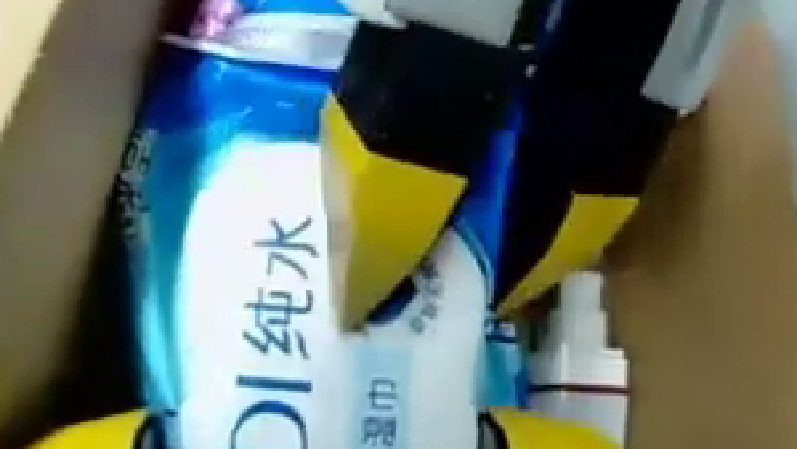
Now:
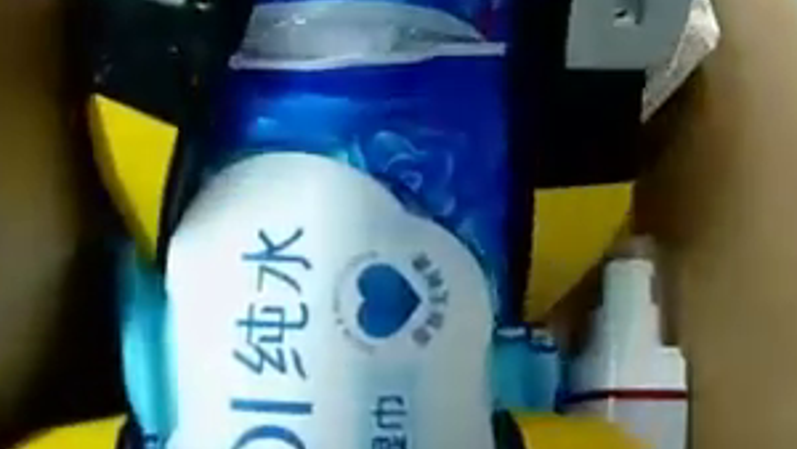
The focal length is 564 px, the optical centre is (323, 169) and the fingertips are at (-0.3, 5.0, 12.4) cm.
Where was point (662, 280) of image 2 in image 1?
[610, 290]
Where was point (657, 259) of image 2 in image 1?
[606, 271]
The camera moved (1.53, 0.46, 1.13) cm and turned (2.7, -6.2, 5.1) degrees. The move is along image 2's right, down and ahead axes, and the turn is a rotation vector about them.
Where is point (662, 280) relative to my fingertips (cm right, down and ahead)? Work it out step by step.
Same point in image 1: (610, 290)
Lens distortion: too large to triangulate
Estimated depth ≈ 13.2 cm
Right of the camera ≈ 9.3 cm
Down from the camera ≈ 3.0 cm
Offset = (right, down, depth) - fingertips = (9.3, 3.0, 13.2) - (-0.3, 5.0, 12.4) = (9.6, -2.0, 0.8) cm
Would closing now pinch that exact spot? no
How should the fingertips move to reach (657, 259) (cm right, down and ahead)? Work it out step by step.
Same point in image 1: (606, 271)
Lens distortion: too large to triangulate
Estimated depth ≈ 13.4 cm
Right of the camera ≈ 9.2 cm
Down from the camera ≈ 2.5 cm
Offset = (right, down, depth) - fingertips = (9.2, 2.5, 13.4) - (-0.3, 5.0, 12.4) = (9.5, -2.5, 1.0) cm
Would closing now pinch that exact spot? no
